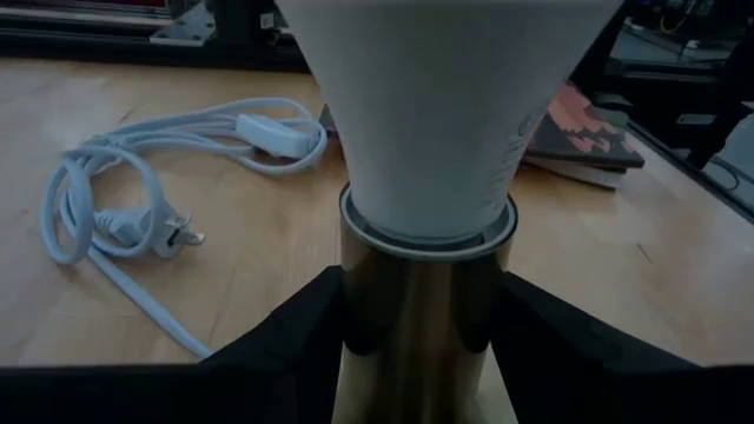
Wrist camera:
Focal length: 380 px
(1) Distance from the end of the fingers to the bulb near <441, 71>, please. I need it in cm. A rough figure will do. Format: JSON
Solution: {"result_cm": 7}
